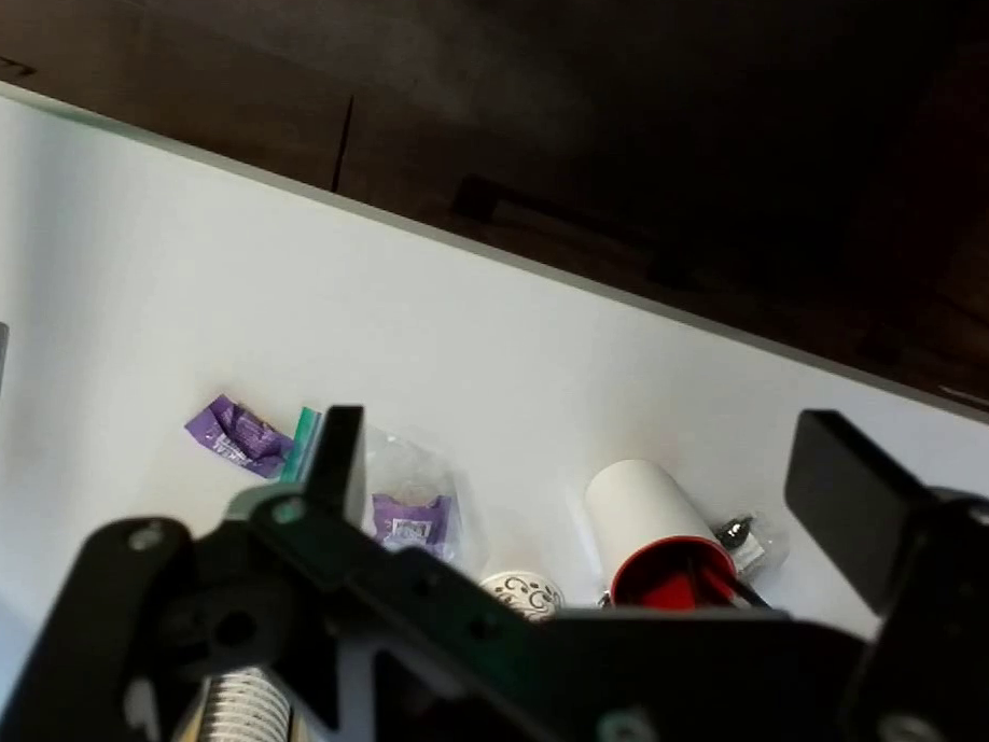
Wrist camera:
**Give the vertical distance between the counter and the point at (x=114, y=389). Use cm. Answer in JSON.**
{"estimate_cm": 0}

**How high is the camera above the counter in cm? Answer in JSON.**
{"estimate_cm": 53}

